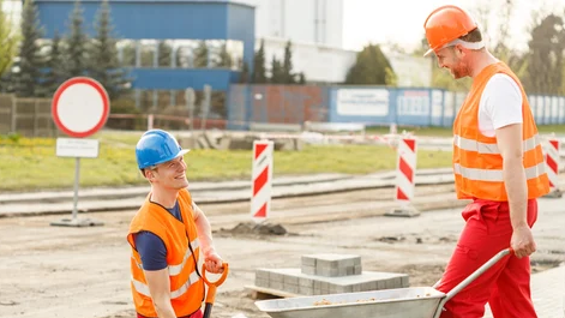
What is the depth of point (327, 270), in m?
10.742
